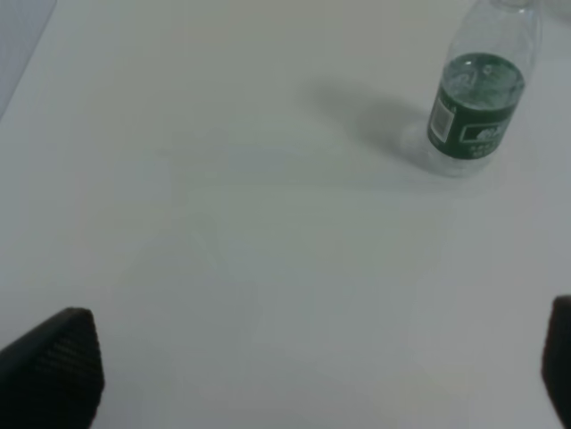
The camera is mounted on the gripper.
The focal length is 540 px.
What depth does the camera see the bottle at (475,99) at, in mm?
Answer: Somewhere near 349 mm.
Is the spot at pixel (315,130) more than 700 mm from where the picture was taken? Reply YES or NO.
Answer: NO
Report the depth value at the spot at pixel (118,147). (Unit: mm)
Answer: Looks like 449 mm.
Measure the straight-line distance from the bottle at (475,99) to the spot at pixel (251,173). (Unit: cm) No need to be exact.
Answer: ~17 cm
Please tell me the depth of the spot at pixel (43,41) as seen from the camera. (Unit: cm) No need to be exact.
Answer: Close to 54 cm.
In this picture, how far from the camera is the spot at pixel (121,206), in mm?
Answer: I'd say 408 mm.
